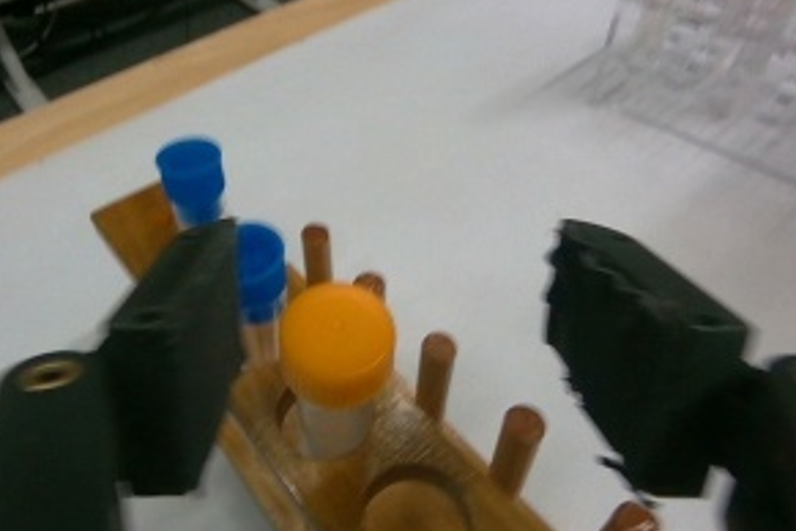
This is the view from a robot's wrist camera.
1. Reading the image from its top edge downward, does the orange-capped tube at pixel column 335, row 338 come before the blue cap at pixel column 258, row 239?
No
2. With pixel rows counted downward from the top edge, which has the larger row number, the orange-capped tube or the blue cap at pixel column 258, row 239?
The orange-capped tube
